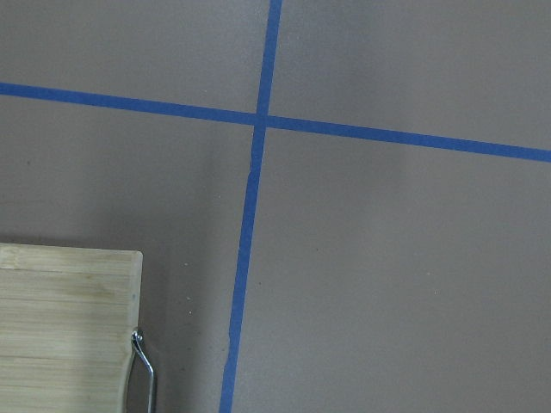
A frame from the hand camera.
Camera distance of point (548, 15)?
36.4 cm
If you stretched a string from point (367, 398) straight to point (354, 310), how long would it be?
7.7 cm
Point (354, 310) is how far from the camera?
34.6 cm
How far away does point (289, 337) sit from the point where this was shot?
34.2 cm
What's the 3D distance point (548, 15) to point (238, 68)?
29.1 cm
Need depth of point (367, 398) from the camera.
34.4 cm
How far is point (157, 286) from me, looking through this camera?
33.7 cm
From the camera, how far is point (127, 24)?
34.3 cm
